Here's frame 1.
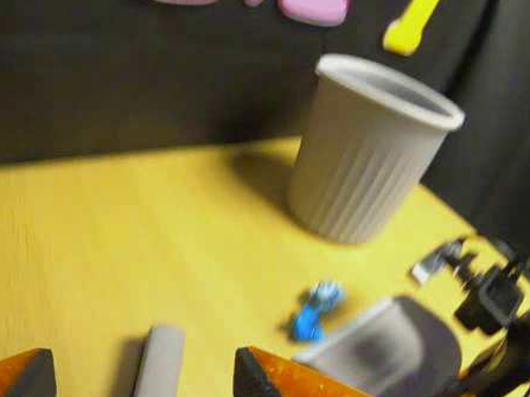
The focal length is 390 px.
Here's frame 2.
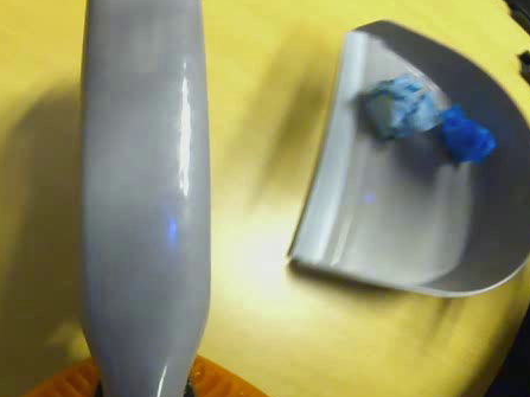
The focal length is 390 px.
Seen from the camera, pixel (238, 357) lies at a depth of 17.9 cm.
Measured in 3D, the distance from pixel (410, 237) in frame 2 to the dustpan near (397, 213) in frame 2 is 1.9 cm.
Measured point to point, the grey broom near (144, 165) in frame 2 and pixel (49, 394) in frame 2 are 8.4 cm apart.
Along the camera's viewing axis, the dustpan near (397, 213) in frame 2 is 21.7 cm out.
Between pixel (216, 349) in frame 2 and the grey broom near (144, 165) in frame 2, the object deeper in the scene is pixel (216, 349) in frame 2.
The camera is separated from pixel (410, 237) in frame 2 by 21.8 cm.
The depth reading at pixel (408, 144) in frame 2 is 22.7 cm.
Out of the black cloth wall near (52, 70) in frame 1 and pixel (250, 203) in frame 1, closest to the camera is the black cloth wall near (52, 70) in frame 1.
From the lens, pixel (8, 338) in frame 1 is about 27.5 cm away.
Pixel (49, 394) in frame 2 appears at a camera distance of 8.6 cm.
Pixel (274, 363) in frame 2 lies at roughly 18.6 cm from the camera.
